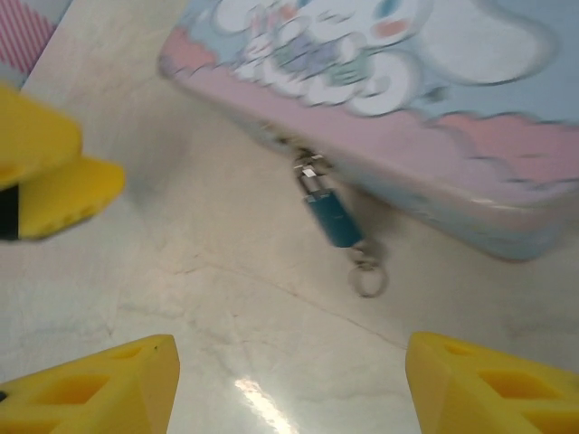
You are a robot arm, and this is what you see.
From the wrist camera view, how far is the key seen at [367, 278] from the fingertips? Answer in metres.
0.080
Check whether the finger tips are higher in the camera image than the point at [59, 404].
yes
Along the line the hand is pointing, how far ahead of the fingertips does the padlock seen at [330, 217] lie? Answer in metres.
0.066
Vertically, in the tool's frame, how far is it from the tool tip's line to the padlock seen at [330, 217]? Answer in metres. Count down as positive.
-0.007
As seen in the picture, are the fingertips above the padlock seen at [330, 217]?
no
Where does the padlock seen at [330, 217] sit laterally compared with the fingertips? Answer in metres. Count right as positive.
0.017
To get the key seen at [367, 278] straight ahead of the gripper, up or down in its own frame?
down
